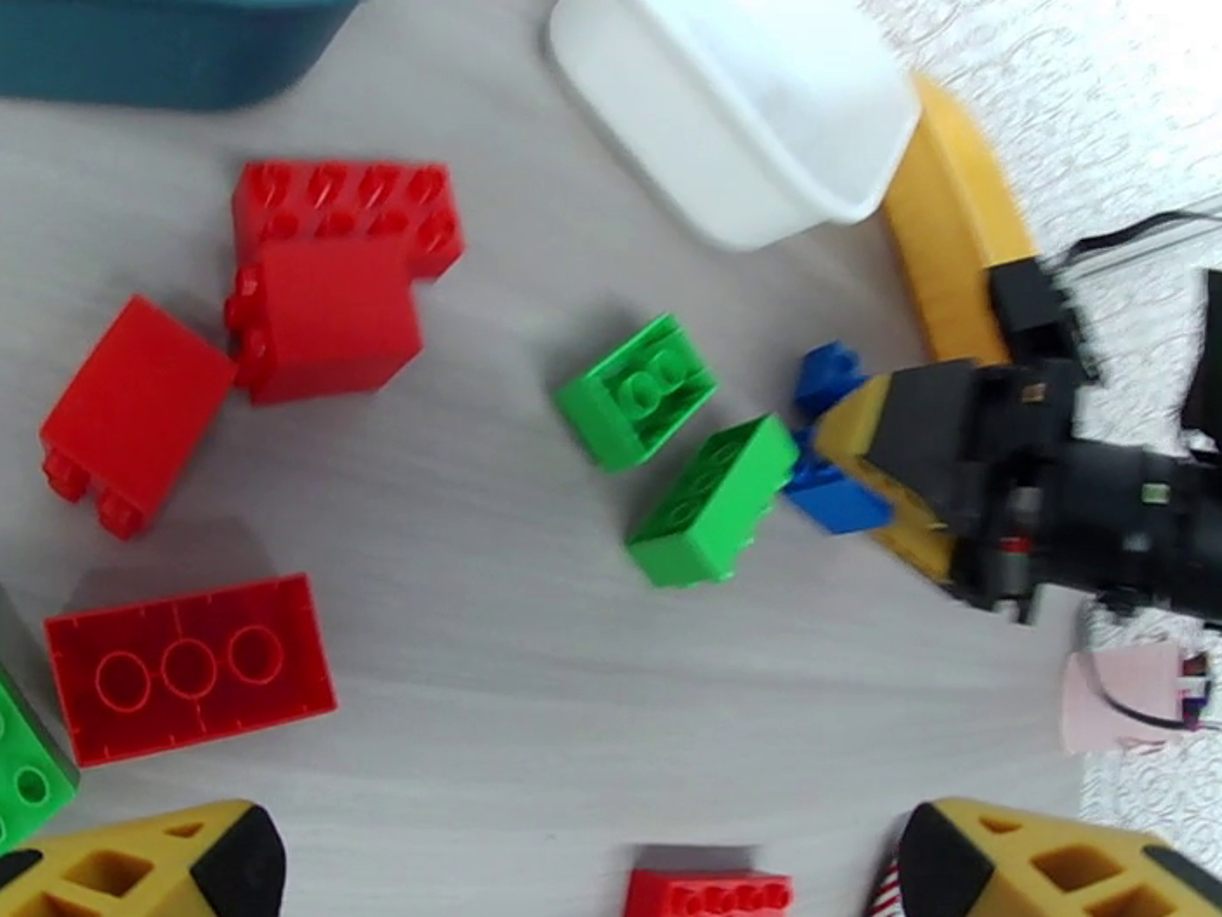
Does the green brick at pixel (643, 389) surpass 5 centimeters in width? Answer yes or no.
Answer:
No
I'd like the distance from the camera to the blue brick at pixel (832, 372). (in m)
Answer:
The blue brick at pixel (832, 372) sits about 0.308 meters away.
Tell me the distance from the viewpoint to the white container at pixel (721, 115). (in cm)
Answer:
Roughly 22.7 centimeters.
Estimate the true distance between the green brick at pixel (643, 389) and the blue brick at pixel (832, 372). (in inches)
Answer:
Just about 4.8 inches.
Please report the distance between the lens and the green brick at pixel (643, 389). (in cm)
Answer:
That's 23.5 centimeters.
